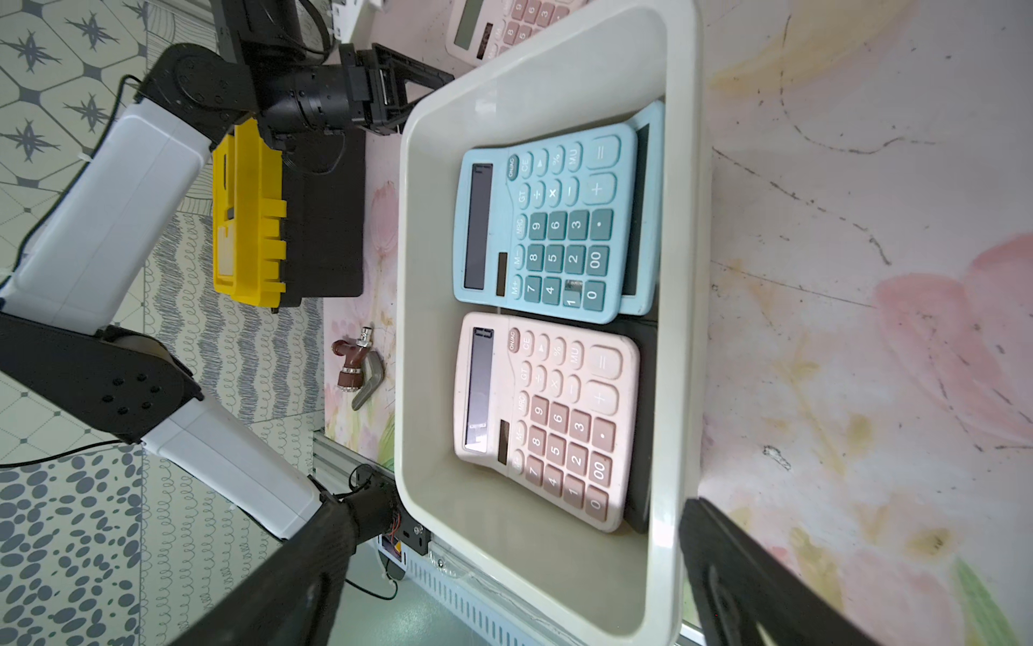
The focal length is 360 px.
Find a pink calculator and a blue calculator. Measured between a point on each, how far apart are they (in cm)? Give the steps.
Pink calculator: at (546, 380), depth ~ 26.2 cm
Blue calculator: at (557, 200), depth ~ 25.6 cm
Offset across the image ~ 12.0 cm
Depth offset = 26.2 - 25.6 = 0.6 cm
Straight-line distance = sqrt(offset across the image**2 + depth offset**2) = sqrt(12.0**2 + 0.6**2) = 12.0 cm
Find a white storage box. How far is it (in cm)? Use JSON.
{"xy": [618, 57], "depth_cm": 19.3}
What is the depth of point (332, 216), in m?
0.57
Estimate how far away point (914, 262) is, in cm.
20.5
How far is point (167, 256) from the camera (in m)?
0.59
